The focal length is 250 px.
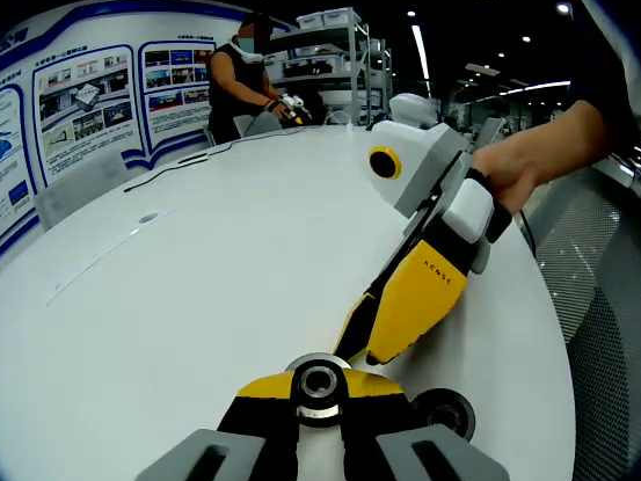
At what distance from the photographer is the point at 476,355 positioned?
13.4 centimetres

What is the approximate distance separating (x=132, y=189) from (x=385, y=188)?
770 millimetres

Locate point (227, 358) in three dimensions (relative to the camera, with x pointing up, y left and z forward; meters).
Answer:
(-0.080, 0.063, 0.145)

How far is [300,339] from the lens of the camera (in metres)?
0.160

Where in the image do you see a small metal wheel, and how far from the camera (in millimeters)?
(318,388), 111 millimeters

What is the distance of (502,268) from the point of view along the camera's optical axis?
0.214 m

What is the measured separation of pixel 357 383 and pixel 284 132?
4.589 feet

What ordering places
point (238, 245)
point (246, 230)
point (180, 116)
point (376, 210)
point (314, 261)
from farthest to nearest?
point (180, 116) → point (376, 210) → point (246, 230) → point (238, 245) → point (314, 261)

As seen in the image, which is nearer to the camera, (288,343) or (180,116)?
(288,343)

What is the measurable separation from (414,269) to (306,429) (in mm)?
101

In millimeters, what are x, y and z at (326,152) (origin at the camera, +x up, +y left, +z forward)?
(262, -18, 698)

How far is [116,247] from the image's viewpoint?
0.942 feet

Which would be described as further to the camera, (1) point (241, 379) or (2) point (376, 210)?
(2) point (376, 210)

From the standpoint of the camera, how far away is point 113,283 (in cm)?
21.4

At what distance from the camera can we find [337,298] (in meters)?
0.193

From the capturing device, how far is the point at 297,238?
0.903 feet

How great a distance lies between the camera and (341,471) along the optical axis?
8.2 cm

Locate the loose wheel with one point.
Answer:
(445, 412)

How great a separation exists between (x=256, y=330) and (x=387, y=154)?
0.529ft

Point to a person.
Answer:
(242, 73)
